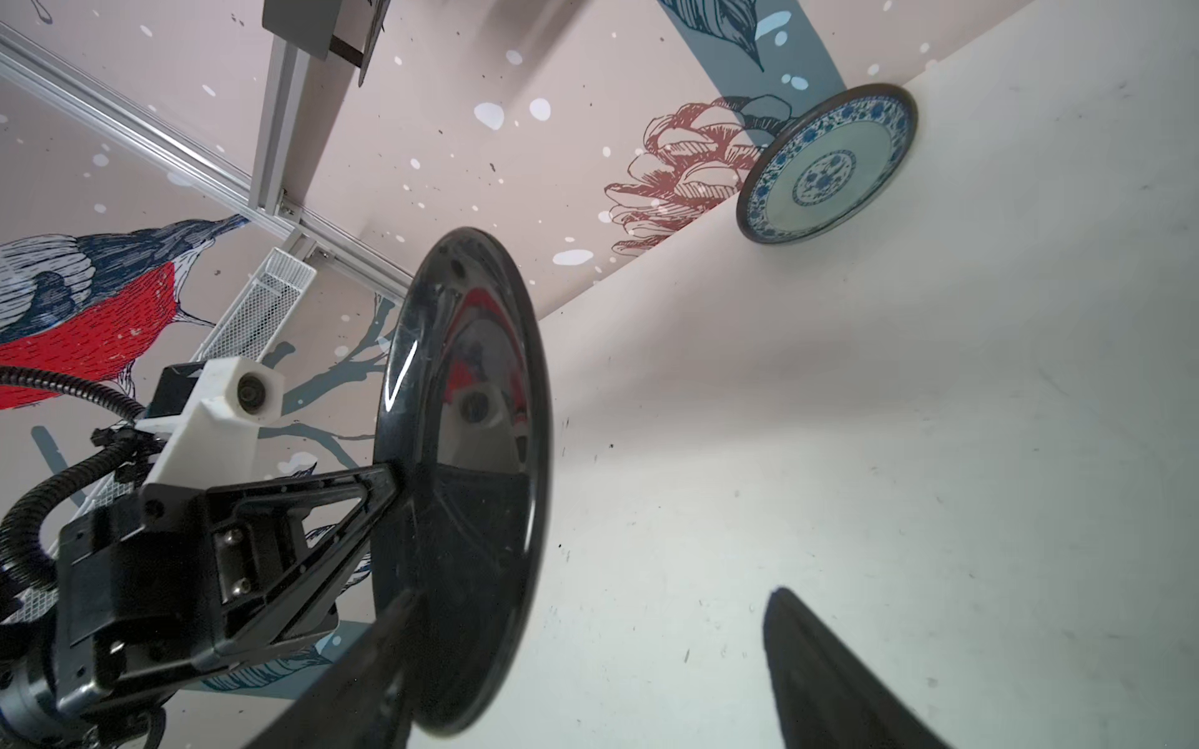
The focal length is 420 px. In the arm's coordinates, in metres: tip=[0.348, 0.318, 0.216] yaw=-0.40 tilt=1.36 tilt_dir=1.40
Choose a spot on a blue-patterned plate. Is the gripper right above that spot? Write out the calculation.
Blue-patterned plate: at (834, 154)
Where the gripper would land: (920, 712)
Error right in the picture ≈ 0.123 m, after correcting for the viewing angle (in raw pixels, the point is left of the landing spot)
Error up in the picture ≈ 0.356 m
Picture right, in the arm's axes = (cos(yaw), sin(yaw)) = (cos(-0.40), sin(-0.40)) = (0.921, -0.389)
Picture up, in the arm's axes = (-sin(yaw), cos(yaw)) = (0.389, 0.921)
Move = error right * picture right + error up * picture up = 0.123 * (0.921, -0.389) + 0.356 * (0.389, 0.921) = (0.252, 0.280) m
New position = tip + move = (0.348, 0.318) + (0.252, 0.280) = (0.600, 0.598) m
Length of the move = sqrt(0.252^2 + 0.280^2) = 0.377 m
Lined up (within 0.02 m)? 0.377 >= 0.02, so no
